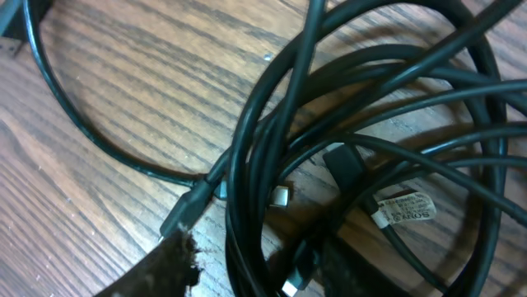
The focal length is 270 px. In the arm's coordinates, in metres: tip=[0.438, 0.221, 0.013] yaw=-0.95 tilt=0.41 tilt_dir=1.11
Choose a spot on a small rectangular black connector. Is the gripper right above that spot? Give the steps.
Small rectangular black connector: pixel (13, 37)
Spot straight below the gripper: (260, 245)
Offset right in the picture: about -0.137 m
Offset up in the picture: about 0.087 m
Picture right, in the arm's axes = (cos(yaw), sin(yaw)) = (cos(-0.95), sin(-0.95)) = (0.582, -0.813)
Picture up, in the arm's axes = (-sin(yaw), cos(yaw)) = (0.813, 0.582)
Move = offset right * picture right + offset up * picture up = -0.137 * (0.582, -0.813) + 0.087 * (0.813, 0.582) = (-0.009, 0.162) m
Goal = tip + move = (0.438, 0.221) + (-0.009, 0.162) = (0.429, 0.383) m
Length of the move = sqrt((-0.009)^2 + 0.162^2) = 0.162 m
Lined up (within 0.02 m)? 0.162 >= 0.02, so no
